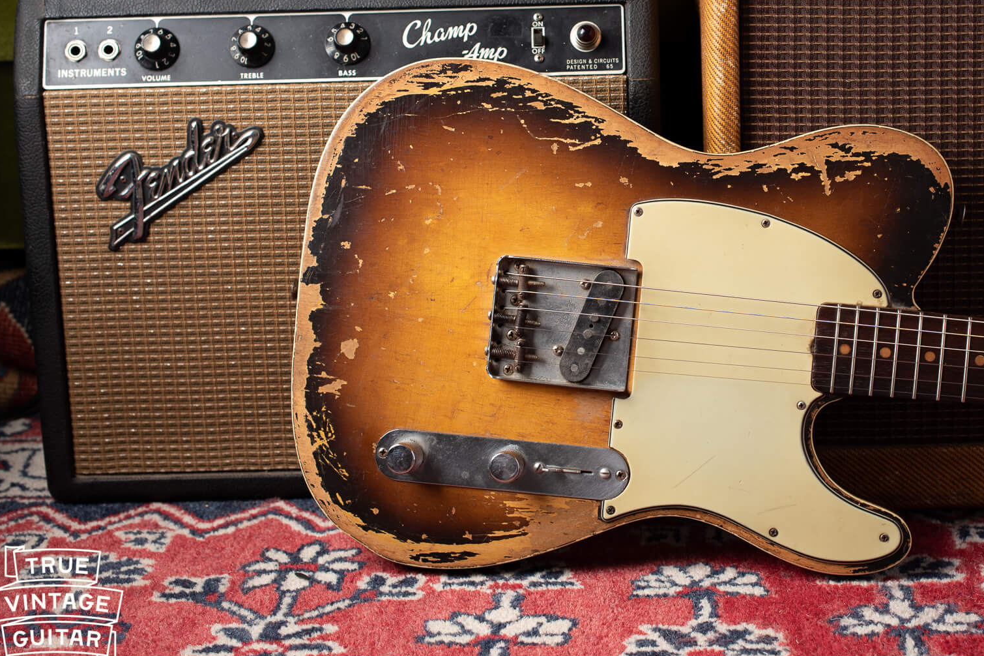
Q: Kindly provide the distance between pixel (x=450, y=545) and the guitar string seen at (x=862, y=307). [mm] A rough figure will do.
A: ~304 mm
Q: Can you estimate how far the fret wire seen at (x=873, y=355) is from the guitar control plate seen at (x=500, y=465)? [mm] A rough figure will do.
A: I get 243 mm.
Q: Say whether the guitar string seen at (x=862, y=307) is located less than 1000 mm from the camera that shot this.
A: Yes.
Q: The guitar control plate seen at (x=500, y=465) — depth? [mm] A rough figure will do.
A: About 827 mm.
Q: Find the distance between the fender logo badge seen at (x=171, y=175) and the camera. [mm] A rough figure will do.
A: Estimated at 926 mm.
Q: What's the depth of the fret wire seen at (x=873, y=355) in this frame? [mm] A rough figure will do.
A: Around 818 mm.
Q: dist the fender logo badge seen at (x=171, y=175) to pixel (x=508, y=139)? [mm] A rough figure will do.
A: It's about 259 mm.
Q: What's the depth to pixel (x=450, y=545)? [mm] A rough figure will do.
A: Around 847 mm.
